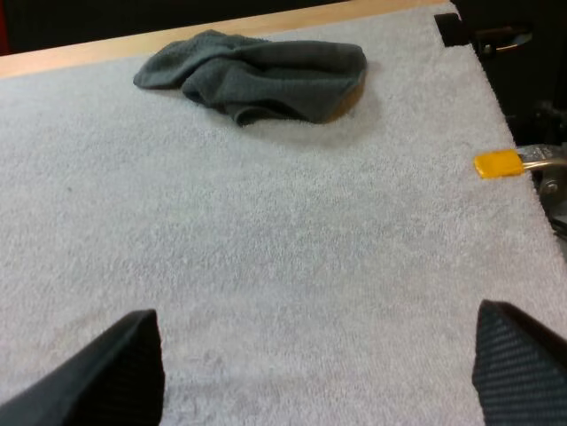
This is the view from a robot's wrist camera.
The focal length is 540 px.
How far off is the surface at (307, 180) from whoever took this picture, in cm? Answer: 43.3 centimeters
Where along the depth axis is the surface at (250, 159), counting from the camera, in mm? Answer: 460 millimeters
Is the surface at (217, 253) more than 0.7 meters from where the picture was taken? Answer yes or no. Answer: no
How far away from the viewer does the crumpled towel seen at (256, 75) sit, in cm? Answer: 48.5 centimeters
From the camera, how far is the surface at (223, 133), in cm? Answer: 48.8 centimeters
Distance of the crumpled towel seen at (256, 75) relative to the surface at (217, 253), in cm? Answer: 17.9 centimeters
